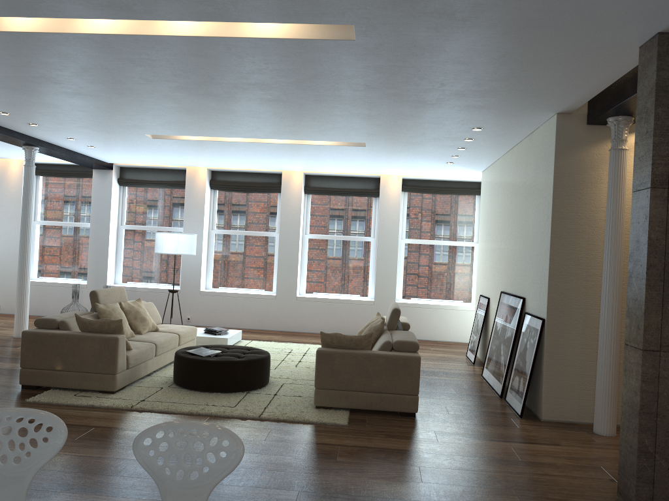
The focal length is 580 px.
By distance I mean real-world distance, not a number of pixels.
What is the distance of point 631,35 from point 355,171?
6.81 meters

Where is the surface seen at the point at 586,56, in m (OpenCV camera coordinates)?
(1.77, -1.36, 4.07)

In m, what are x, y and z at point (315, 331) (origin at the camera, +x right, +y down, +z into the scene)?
(-0.36, 1.52, 10.80)

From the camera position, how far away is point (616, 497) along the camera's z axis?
385 centimetres

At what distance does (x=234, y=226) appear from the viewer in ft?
37.1

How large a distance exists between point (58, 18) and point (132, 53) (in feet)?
1.82

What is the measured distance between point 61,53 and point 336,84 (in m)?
2.24

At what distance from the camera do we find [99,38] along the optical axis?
4.22 meters

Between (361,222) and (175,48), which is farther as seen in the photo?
(361,222)

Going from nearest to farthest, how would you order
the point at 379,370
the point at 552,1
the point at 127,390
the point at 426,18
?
the point at 552,1 → the point at 426,18 → the point at 379,370 → the point at 127,390

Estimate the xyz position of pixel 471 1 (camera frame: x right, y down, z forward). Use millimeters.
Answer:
(779, -1419, 3298)

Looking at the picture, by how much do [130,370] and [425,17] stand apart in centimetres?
453

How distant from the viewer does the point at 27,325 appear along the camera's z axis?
28.9 feet

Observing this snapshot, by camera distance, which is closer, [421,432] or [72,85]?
[421,432]

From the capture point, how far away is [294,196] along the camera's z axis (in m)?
10.8

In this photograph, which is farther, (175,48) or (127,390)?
(127,390)

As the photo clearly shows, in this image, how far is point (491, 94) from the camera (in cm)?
513

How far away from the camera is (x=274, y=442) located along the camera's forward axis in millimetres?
4579

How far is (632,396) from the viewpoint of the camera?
3680mm

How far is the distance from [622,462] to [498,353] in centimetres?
324

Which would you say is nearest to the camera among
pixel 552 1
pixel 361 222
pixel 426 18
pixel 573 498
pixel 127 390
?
pixel 552 1

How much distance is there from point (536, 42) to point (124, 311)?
5563 mm

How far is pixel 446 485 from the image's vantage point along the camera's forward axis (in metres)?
3.89
